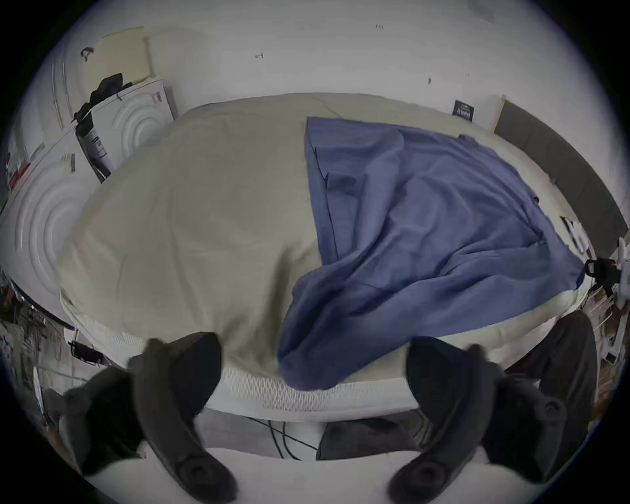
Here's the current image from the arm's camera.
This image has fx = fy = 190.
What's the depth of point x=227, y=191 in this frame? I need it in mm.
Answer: It's 226 mm away.
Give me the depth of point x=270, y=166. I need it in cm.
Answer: It's 25.3 cm away.
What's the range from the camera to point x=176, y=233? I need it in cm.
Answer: Its depth is about 18.9 cm.
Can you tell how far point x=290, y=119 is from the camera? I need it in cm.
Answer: Point x=290, y=119 sits about 38.4 cm away.
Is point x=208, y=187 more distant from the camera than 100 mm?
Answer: Yes.
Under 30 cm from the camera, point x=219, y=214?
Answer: Yes.
